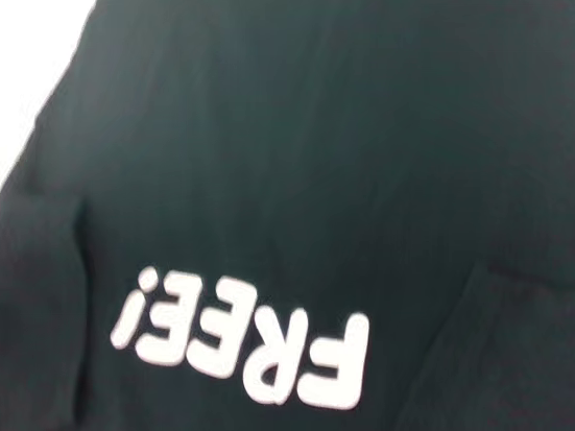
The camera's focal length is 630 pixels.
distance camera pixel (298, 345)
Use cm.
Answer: 34.0
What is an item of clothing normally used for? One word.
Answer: Wearing
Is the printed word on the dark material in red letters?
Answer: No, the letters are white.
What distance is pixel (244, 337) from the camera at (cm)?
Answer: 35.8
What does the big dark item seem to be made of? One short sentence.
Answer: It looks like it's made of soft fabric.
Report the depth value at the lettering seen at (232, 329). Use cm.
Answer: 36.4
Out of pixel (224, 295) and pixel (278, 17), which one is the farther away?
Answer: pixel (278, 17)
